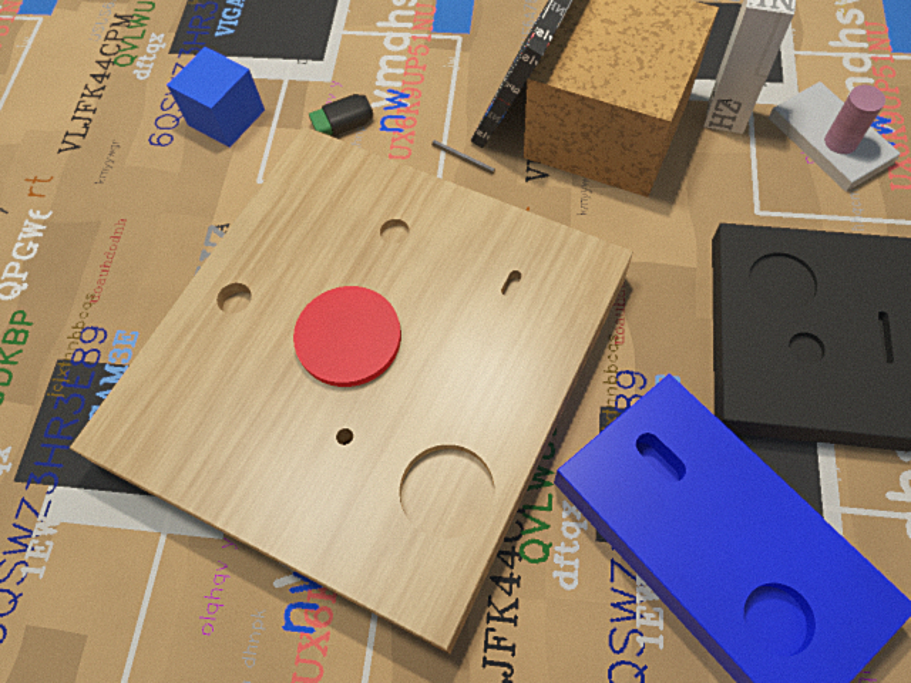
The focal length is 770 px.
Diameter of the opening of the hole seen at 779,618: 3 cm
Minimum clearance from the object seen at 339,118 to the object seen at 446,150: 4 cm
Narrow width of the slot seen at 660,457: 1 cm
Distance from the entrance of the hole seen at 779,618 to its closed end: 1 cm
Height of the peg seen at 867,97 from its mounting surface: 3 cm
